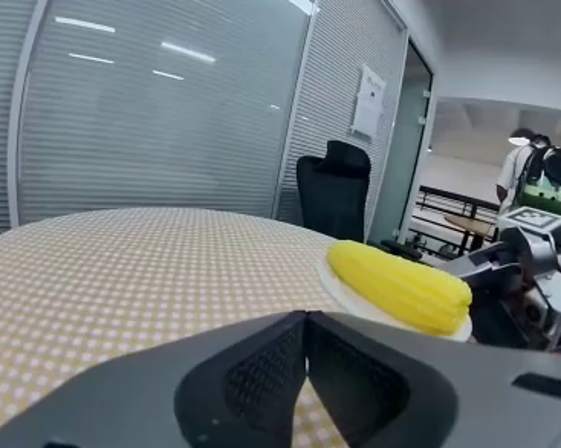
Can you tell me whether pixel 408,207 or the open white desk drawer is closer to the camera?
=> Open white desk drawer not visible
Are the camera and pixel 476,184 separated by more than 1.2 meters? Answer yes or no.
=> Yes
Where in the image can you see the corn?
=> 398,282
